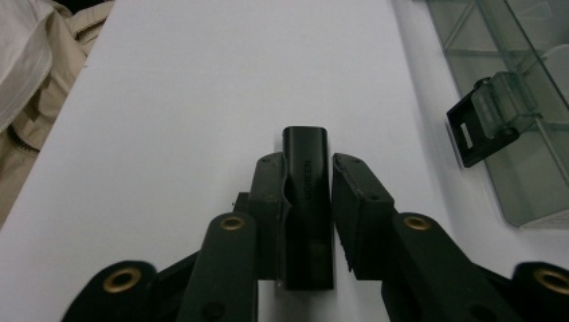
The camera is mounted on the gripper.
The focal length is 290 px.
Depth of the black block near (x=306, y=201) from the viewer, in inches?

3.5 in

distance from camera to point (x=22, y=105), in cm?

19.5 cm

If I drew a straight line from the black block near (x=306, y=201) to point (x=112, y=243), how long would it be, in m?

0.072 m

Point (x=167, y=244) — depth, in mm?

105 mm

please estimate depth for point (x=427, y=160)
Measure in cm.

12.5 cm

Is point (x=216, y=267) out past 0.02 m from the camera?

yes

